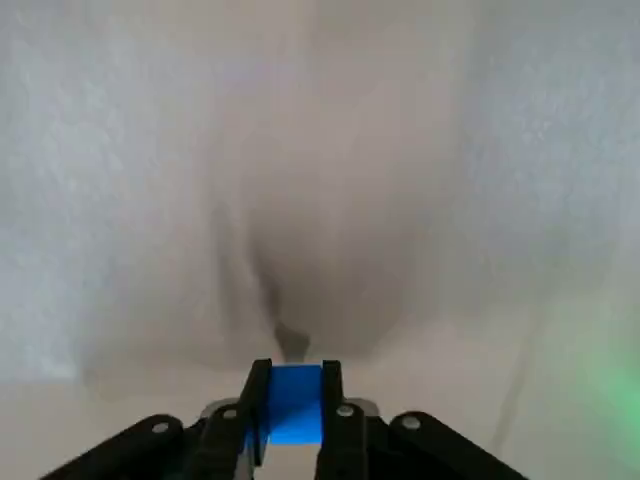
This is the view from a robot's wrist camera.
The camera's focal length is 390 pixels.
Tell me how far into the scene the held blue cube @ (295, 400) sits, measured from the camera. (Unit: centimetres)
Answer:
13.0 centimetres
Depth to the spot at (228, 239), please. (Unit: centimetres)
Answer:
14.5 centimetres
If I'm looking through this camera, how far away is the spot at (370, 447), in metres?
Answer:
0.098 metres
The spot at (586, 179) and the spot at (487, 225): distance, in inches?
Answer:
1.5 inches
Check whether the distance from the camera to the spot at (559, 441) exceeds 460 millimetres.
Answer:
No
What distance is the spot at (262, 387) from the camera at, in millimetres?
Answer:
128 millimetres
